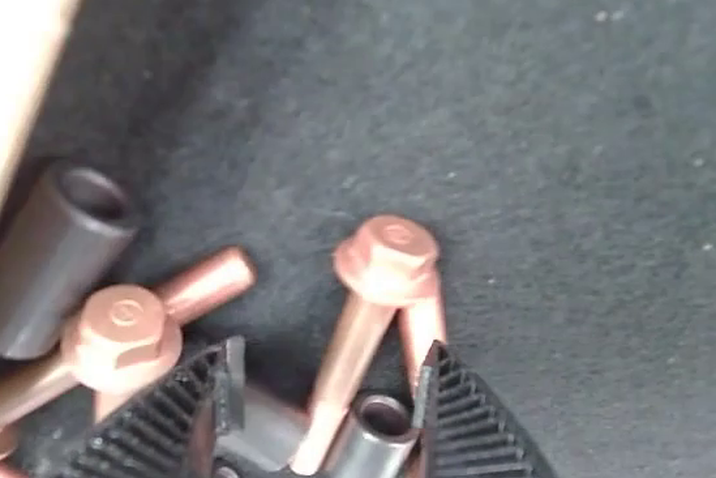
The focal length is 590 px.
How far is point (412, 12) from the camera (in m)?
0.097
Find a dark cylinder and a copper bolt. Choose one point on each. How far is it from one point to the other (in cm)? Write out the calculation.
Dark cylinder: pixel (74, 223), depth ≈ 9.8 cm
Copper bolt: pixel (121, 344), depth ≈ 10.8 cm
Offset in the image plane ≈ 2.2 cm
Depth offset = 10.8 - 9.8 = 1.0 cm
Straight-line distance = √(offset in the image plane² + depth offset²) = √(2.2² + 1.0²) = 2.4 cm
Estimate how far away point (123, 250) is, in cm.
11.8
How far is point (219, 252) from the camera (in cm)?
11.9
